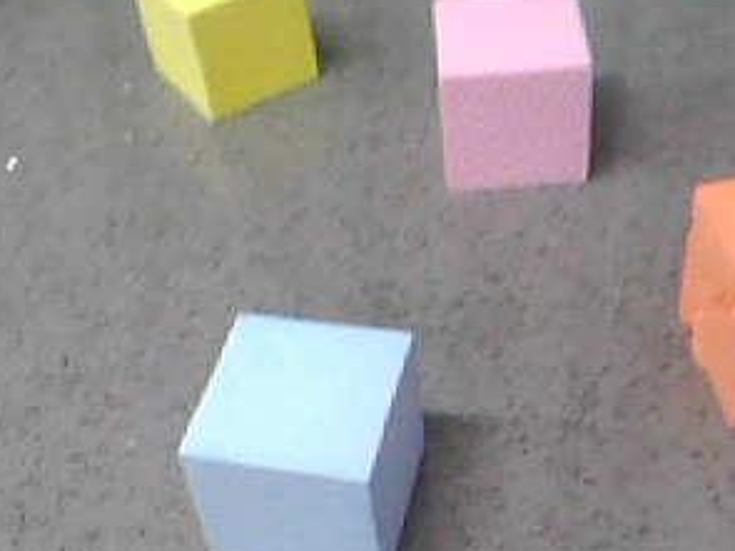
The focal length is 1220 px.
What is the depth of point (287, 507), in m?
0.369
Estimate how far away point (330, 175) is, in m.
0.541
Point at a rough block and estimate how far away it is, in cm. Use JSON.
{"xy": [512, 48], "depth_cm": 49.2}
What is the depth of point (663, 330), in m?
0.453
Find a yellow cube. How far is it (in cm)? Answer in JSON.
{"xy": [225, 11], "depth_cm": 54.8}
